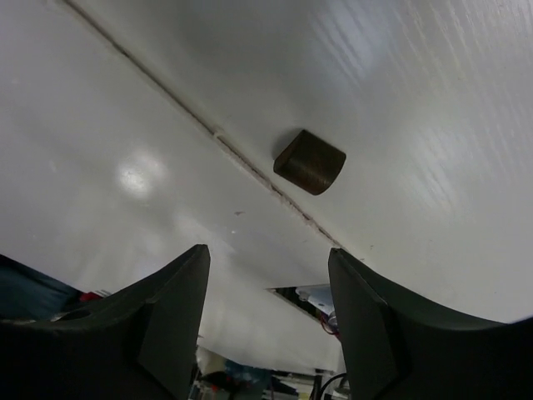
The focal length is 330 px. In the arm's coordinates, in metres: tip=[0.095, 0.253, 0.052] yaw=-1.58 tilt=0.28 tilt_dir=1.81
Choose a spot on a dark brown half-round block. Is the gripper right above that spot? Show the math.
Dark brown half-round block: pixel (310, 162)
Going straight down, the gripper lands at: (293, 167)
Error right in the picture ≈ 0.008 m
Error up in the picture ≈ 0.003 m
Picture right, in the arm's axes = (cos(yaw), sin(yaw)) = (cos(-1.58), sin(-1.58)) = (-0.009, -1.000)
Picture up, in the arm's axes = (-sin(yaw), cos(yaw)) = (1.000, -0.009)
Move = error right × picture right + error up × picture up = 0.008 × (-0.009, -1.000) + 0.003 × (1.000, -0.009) = (0.003, -0.008) m
Target = tip + move = (0.095, 0.253) + (0.003, -0.008) = (0.098, 0.245) m
Length of the move = √(0.003² + (-0.008)²) = 0.009 m
Lined up (within 0.02 m)? 0.009 < 0.02, so yes
